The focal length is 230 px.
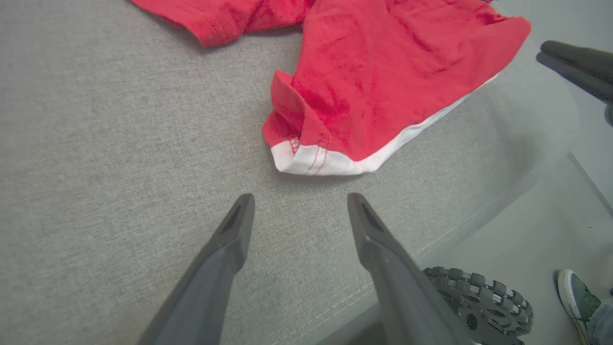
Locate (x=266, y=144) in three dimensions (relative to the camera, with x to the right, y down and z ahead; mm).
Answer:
(-26, -26, 156)

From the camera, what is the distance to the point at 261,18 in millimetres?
164

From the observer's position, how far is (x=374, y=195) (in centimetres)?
17.4

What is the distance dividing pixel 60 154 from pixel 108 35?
83 millimetres

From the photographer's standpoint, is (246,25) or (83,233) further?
(246,25)

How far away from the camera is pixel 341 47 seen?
0.485 ft

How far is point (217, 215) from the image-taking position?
0.134 metres

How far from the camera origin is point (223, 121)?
149mm

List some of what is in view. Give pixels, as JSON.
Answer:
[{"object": "wheel", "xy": [479, 302]}]

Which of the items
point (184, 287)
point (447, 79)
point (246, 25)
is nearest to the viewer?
point (184, 287)

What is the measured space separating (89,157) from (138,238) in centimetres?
4.9

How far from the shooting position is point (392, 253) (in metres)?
0.070

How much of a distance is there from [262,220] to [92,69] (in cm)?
13.2

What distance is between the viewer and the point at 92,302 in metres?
0.104

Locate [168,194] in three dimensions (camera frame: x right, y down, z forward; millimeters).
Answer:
(-74, 6, 127)

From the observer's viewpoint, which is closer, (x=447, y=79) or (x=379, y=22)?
(x=379, y=22)

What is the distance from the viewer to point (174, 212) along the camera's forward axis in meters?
0.126

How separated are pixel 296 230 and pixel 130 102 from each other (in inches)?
4.83
